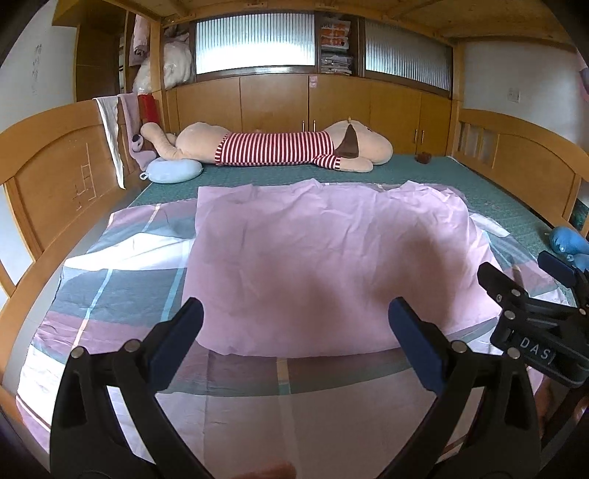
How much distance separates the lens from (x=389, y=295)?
261 mm

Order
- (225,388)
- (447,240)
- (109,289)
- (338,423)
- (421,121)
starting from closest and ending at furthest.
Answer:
(338,423)
(225,388)
(447,240)
(109,289)
(421,121)

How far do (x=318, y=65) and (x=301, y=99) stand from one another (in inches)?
10.66

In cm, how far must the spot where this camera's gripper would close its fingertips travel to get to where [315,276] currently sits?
15.5

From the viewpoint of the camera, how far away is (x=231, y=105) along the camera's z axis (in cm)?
109.1

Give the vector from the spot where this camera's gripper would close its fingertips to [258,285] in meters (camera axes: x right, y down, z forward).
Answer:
(-0.046, 0.029, 0.152)

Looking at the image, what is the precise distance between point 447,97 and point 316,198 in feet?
5.301

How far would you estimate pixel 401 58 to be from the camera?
1012 mm

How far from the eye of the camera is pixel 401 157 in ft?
4.014

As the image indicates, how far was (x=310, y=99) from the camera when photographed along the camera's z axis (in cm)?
112.1

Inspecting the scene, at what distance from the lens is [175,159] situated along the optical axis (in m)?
0.869

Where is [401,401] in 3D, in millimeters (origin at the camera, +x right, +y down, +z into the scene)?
(143, 222, 217)

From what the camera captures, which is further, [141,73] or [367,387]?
[141,73]

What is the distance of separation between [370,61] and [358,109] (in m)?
0.356

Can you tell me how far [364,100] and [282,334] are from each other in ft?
4.460

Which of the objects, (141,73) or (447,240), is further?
(141,73)

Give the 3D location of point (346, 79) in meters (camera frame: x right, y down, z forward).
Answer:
(0.301, -0.904, 1.067)

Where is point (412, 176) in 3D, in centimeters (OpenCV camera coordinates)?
(56.6, -28.3, 96.1)

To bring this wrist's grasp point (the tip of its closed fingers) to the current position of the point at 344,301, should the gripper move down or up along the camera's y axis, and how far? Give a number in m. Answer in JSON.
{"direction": "down", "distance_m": 0.046}

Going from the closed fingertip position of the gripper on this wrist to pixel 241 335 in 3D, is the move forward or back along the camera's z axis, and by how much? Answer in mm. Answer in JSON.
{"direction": "forward", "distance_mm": 123}

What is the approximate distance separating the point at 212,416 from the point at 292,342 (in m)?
0.152

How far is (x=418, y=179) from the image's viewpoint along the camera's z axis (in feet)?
3.020

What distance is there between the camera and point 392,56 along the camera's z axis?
101.1cm

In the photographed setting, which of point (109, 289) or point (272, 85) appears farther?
point (272, 85)

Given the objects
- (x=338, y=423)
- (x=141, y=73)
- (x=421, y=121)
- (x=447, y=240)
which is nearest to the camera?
(x=338, y=423)

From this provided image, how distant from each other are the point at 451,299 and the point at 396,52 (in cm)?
153.1

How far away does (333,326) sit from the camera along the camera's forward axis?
0.252 m
